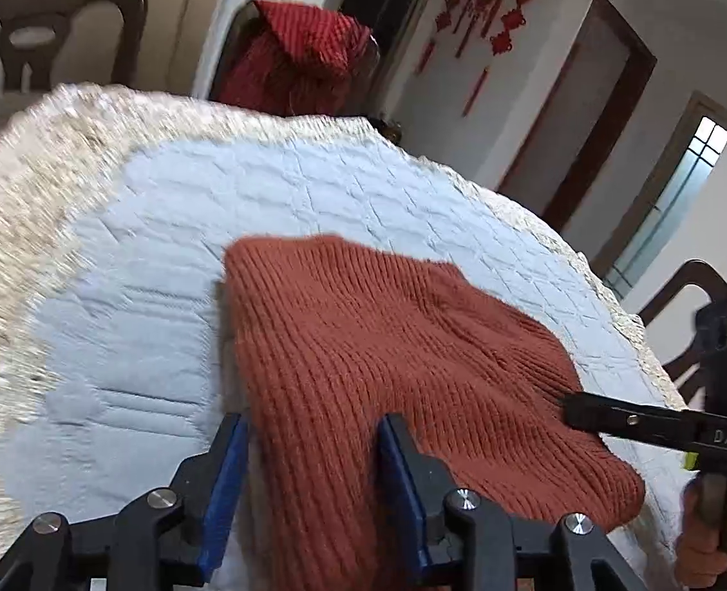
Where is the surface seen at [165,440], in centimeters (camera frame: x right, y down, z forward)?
(-7.2, 5.3, 12.6)

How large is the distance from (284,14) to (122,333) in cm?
95.3

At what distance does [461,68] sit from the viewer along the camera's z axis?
2517 mm

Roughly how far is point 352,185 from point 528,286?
204mm

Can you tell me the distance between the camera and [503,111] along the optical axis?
2.162 meters

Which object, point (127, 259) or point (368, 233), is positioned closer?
point (127, 259)

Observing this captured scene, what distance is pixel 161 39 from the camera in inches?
28.10

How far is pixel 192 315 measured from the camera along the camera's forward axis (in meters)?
0.177

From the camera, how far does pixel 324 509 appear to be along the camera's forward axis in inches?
3.88

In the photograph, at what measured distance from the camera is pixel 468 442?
0.457 ft

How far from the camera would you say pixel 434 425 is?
13.7 centimetres

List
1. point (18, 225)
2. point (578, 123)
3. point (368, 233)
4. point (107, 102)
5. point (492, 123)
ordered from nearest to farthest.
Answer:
point (18, 225) → point (368, 233) → point (107, 102) → point (492, 123) → point (578, 123)

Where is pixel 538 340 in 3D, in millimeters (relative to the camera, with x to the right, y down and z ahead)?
(105, 25, 221)

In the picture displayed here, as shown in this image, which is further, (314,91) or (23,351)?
(314,91)

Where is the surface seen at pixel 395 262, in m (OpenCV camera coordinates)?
(0.019, -0.019, 0.231)

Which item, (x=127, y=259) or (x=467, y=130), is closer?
(x=127, y=259)

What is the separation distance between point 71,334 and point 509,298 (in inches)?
12.91

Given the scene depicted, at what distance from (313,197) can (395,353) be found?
20.4 centimetres

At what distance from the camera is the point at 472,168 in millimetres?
2393

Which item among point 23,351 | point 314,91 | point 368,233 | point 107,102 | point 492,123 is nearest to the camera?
point 23,351

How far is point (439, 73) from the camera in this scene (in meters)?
2.759

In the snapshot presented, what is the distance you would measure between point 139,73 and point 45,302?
0.904m

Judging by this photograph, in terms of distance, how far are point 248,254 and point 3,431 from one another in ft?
0.453
